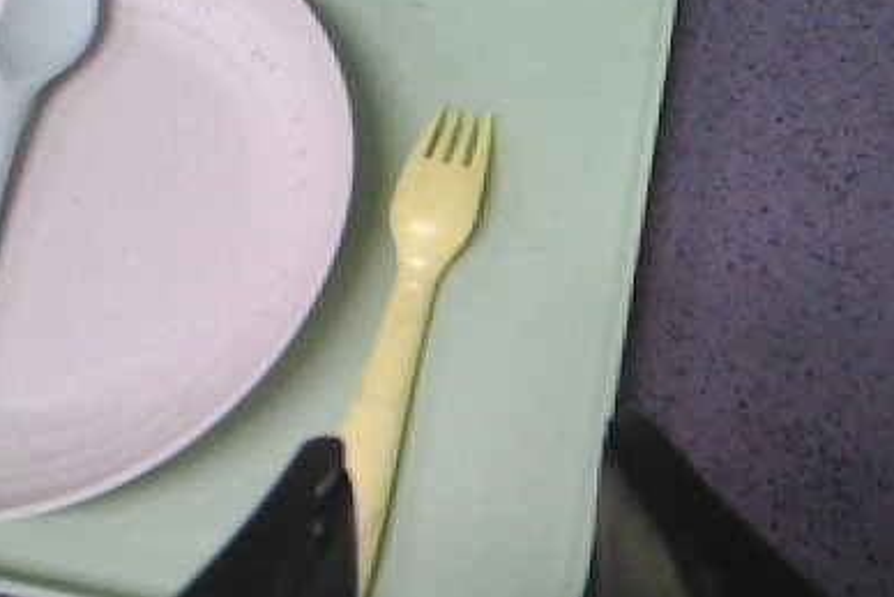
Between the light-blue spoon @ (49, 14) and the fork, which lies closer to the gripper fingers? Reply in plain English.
Of the light-blue spoon and the fork, the one closer to the gripper's fingertips is the fork.
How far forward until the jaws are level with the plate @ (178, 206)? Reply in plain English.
Projected onto the approach axis, the distance from the fingertips to the plate @ (178, 206) comes to 22.9 centimeters.
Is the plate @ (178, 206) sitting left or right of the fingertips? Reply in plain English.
To center on the plate @ (178, 206), the arm must translate left.
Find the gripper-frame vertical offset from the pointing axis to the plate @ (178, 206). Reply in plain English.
The gripper's vertical error to the plate @ (178, 206), expressed in its own frame, is 5.4 centimeters down.
